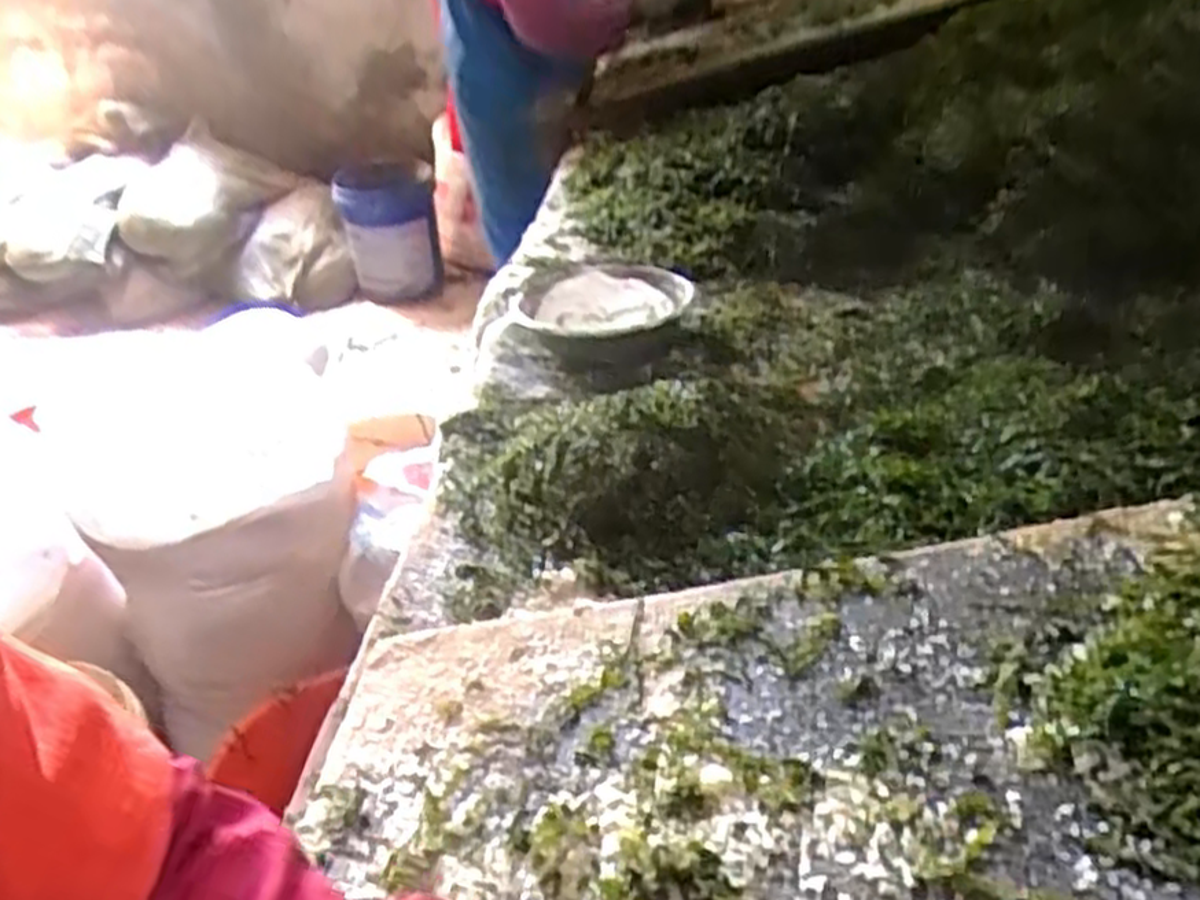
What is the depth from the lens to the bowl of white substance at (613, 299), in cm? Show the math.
Edge pixels: (508, 306), (694, 294)
Real size parallel to the image plane ≈ 21.8 cm
Size in the image = √((694 - 508)² + (306 - 294)²) = 186 px
Focal length ≈ 990 px
Distance from the camera = focal length · real size / size in the image = 990 · 21.8 / 186 = 116.0 cm
